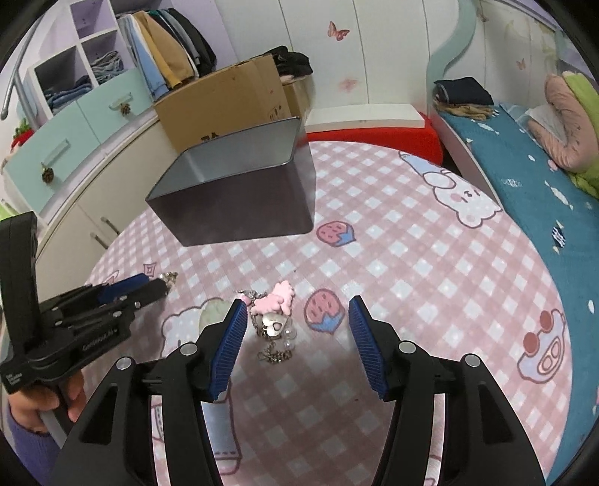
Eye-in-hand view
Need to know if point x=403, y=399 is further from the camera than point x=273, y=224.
No.
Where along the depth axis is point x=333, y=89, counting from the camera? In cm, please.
117.0 cm.
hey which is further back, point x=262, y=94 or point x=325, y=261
Point x=262, y=94.
